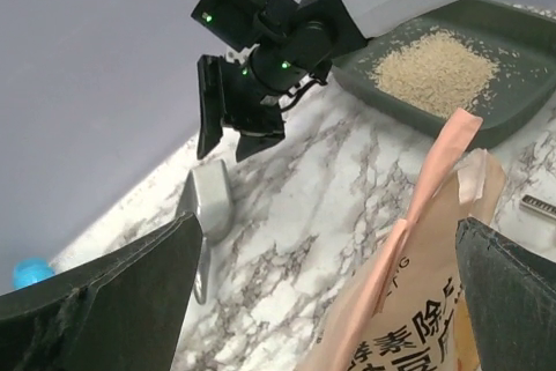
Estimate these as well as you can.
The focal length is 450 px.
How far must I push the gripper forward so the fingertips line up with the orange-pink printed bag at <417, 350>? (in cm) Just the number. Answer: 1.2
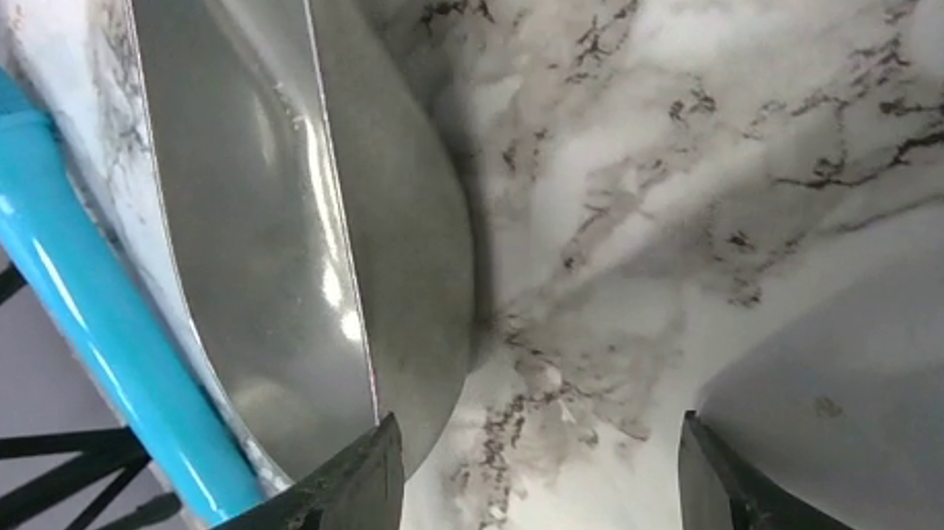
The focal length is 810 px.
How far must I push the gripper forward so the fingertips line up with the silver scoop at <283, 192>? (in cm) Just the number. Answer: 6.5
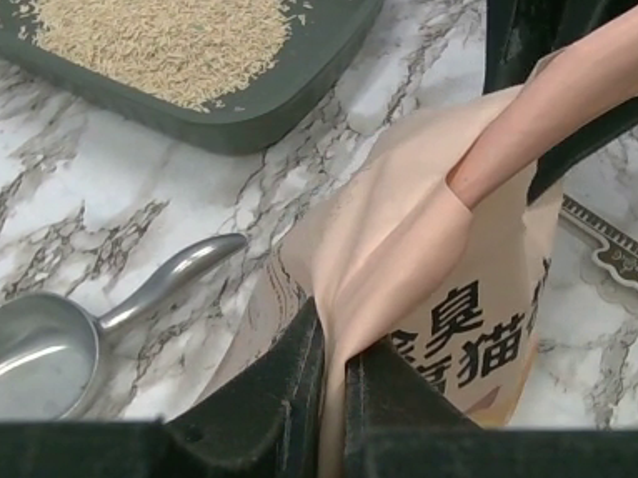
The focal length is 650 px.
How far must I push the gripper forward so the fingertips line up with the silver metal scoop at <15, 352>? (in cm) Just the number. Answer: 11.2
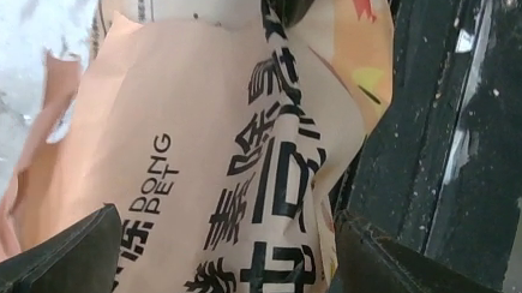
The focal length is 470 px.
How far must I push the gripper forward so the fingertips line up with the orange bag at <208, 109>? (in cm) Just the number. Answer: 4.3
